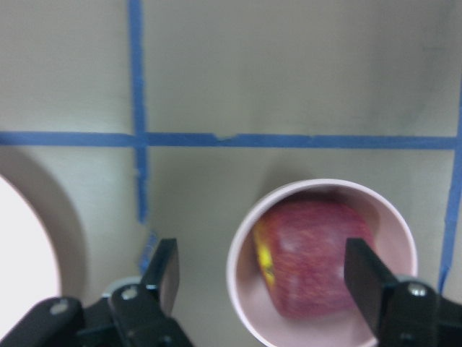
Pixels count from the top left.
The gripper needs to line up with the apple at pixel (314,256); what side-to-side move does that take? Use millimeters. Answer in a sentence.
The left/right displacement of the apple at pixel (314,256) relative to the tool tip is 34 mm to the right.

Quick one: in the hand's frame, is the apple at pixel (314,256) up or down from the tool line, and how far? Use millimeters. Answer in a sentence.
The TCP, moving up or down in the tool frame to center on the apple at pixel (314,256), needs to go 21 mm down.

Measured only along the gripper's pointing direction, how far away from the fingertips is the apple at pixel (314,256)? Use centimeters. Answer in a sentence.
The axial distance from the jaws to the apple at pixel (314,256) is 4.2 cm.

